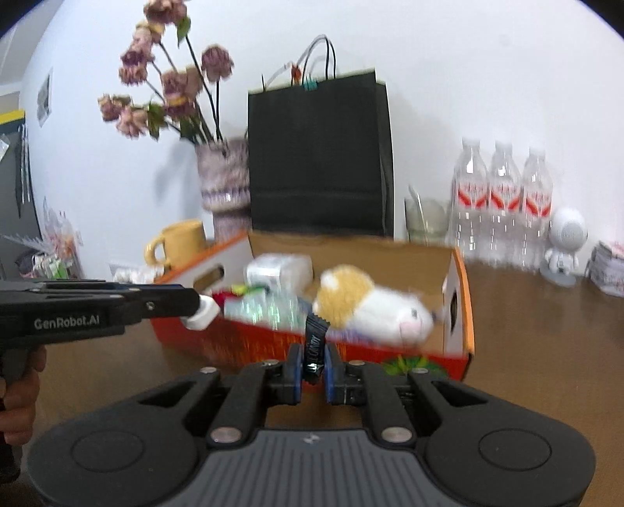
Find the depth of the point at <185, 408>. Roughly is fine. Say it as you would aloud. Answer: Sixty-four millimetres.
What's the camera's distance to the point at <336, 128>? Roughly is fine. Say it as you would aloud. Answer: Four hundred twelve millimetres.
Report the depth value at the point at <435, 65>. Roughly is fine. Say it as you would aloud. Answer: Three hundred eighty-one millimetres.
Depth estimate for the point at <522, 77>, please. Roughly is fine. Say it as you would aloud. Answer: Three hundred sixteen millimetres.
So how far away from us is the point at <435, 71> in this picture? Roughly is fine. Say it as you would aloud. Answer: Three hundred eighty-seven millimetres.
Find the distance between the point at <522, 77> and the point at <435, 71>. Roughly is fine. Say it as you would aloud. Answer: One hundred sixty-nine millimetres.
Measure how far the point at <186, 100> and the point at <207, 70> are from each other. Roughly is fine. Say it as you would aloud. Answer: Sixty-five millimetres.
